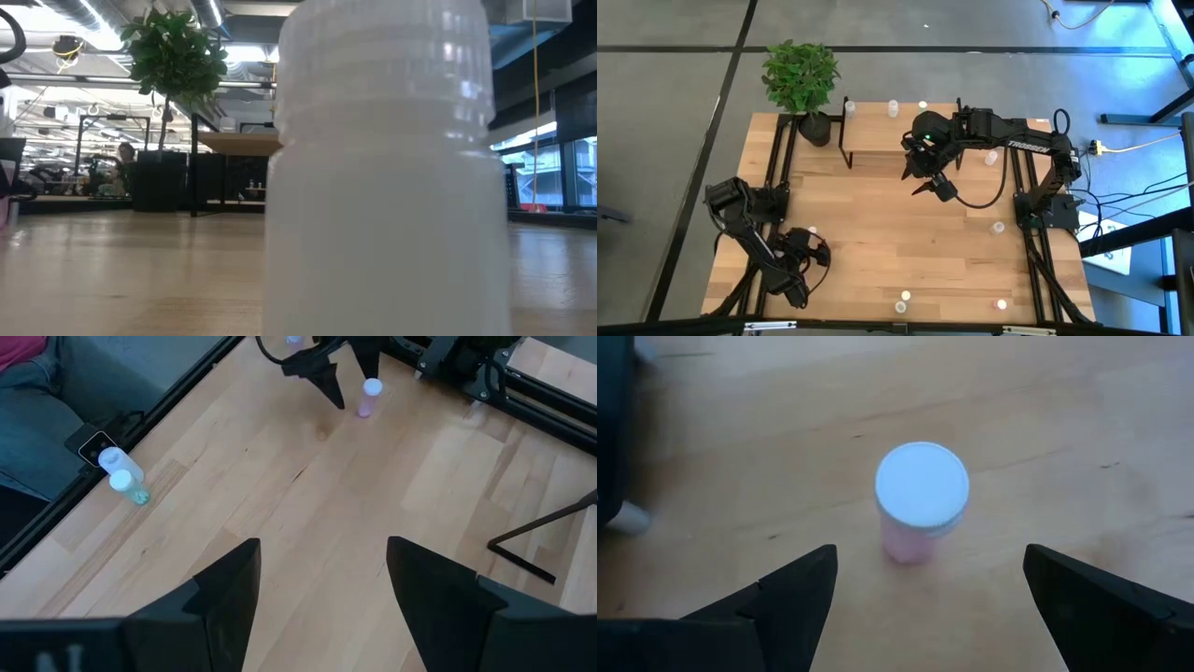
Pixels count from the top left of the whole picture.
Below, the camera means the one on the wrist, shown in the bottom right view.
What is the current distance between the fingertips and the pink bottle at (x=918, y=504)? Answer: 33 mm
